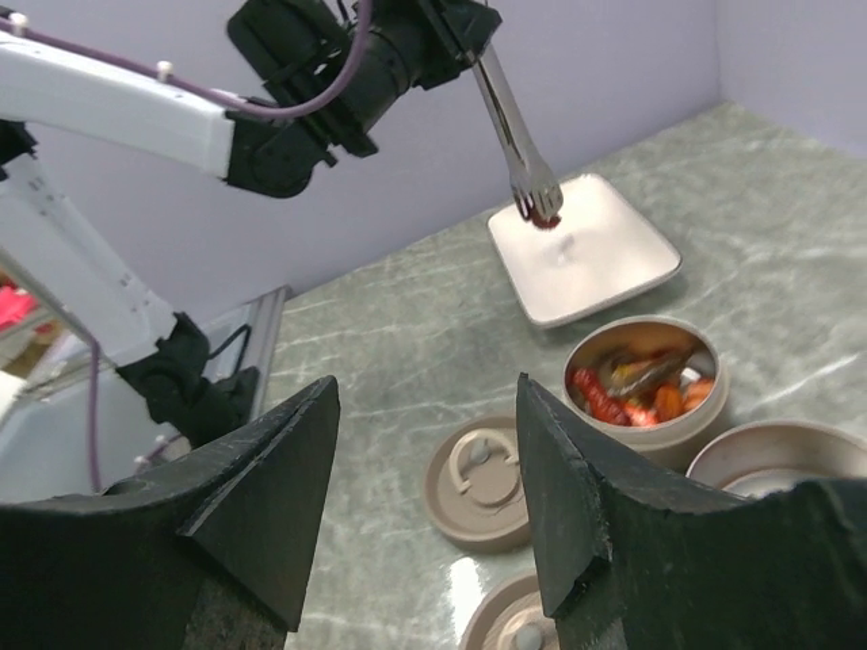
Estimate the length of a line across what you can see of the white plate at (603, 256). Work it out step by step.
Actual span ~ 15.2 cm
Edges: (510, 277), (645, 219)
Span in the image = sqrt((645 - 510)**2 + (277 - 219)**2) = 147 px
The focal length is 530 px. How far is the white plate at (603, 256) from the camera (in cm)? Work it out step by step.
Depth = focal length * actual span / span in the image = 530 * 15.2 / 147 = 54.8 cm
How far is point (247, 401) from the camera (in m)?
0.64
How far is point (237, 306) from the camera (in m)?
0.87
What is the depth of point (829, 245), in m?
0.47
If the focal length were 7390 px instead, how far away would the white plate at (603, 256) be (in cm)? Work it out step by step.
Depth = focal length * actual span / span in the image = 7390 * 15.2 / 147 = 764.1 cm
